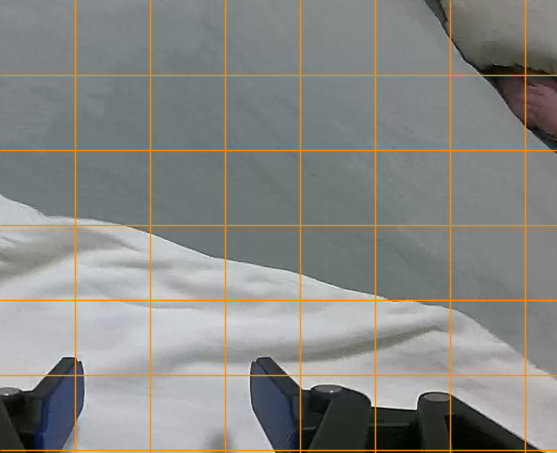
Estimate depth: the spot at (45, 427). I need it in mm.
91
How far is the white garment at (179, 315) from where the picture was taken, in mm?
213
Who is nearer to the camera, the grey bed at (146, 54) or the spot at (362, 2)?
grey bed at (146, 54)
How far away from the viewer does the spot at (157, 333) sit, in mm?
202
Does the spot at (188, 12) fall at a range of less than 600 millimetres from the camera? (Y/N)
Y
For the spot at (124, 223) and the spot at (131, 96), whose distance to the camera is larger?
spot at (131, 96)
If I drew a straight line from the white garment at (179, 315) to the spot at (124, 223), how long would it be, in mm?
57
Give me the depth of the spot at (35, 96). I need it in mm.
259
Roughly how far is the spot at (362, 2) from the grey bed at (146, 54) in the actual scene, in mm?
441
